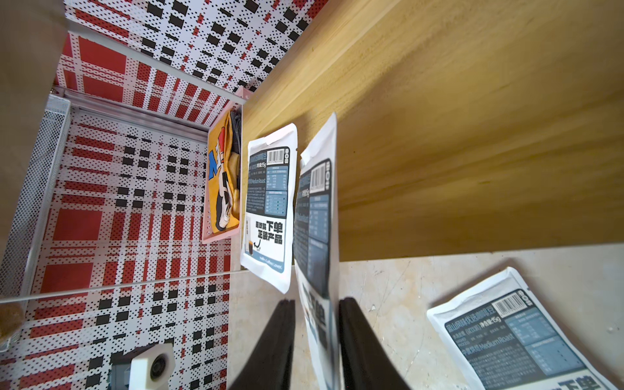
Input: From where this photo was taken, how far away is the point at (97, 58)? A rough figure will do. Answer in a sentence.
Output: The range from the camera to the point at (97, 58) is 47 cm.
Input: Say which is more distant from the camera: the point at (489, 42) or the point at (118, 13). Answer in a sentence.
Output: In this photo, of the point at (489, 42) and the point at (118, 13), the more distant one is the point at (118, 13).
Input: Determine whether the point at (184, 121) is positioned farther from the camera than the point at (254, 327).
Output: Yes
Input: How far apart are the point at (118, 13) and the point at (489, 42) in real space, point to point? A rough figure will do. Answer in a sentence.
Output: The straight-line distance between the point at (118, 13) and the point at (489, 42) is 58 cm.
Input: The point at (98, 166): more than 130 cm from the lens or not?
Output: No
